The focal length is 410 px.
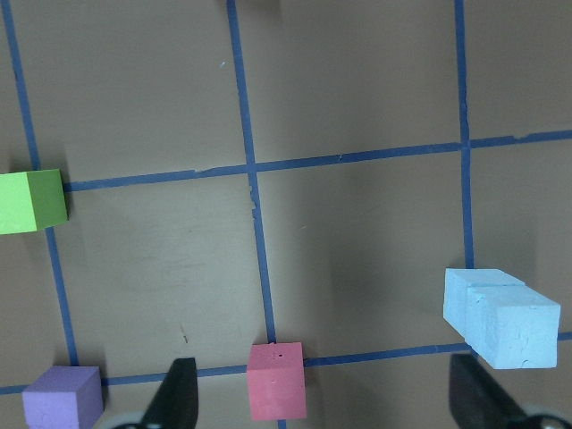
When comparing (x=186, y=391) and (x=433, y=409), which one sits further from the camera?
(x=433, y=409)

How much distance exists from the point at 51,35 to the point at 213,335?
37.8 cm

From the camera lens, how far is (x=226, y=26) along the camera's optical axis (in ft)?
1.452

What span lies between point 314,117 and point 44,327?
0.401 m

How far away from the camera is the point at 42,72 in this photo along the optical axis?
449mm

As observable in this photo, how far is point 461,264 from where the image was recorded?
1.578ft

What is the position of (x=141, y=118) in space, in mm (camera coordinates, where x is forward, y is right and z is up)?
(457, -162, 108)

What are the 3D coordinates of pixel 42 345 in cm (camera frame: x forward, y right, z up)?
(49.4, -29.4, -15.5)

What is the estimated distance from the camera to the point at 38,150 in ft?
1.515

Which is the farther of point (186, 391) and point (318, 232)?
point (318, 232)

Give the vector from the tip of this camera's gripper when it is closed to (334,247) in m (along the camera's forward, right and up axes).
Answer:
(0.317, 0.041, 0.022)

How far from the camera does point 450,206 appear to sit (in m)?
0.471

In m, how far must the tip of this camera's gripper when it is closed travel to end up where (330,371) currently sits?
0.365

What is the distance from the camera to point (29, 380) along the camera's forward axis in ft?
1.641

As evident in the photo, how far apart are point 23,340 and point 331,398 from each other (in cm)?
37.6

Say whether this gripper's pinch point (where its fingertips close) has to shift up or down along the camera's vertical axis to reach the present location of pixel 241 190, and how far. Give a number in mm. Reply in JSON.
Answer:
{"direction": "up", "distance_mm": 86}

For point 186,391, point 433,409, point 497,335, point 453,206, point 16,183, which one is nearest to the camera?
point 186,391

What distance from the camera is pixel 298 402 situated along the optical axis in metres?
0.445

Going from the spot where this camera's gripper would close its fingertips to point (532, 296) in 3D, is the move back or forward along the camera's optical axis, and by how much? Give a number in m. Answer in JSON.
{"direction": "forward", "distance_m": 0.234}

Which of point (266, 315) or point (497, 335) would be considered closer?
point (497, 335)

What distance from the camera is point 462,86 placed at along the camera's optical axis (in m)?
0.451

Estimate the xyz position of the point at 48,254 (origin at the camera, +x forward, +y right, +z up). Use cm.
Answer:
(47.8, -27.7, -4.4)

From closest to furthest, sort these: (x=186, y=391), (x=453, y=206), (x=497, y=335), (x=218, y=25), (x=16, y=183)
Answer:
(x=186, y=391)
(x=497, y=335)
(x=16, y=183)
(x=218, y=25)
(x=453, y=206)

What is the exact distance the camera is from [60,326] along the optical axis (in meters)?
0.491

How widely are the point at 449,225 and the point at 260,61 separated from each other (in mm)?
280

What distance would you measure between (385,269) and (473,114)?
0.197 m

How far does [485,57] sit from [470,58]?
1.6cm
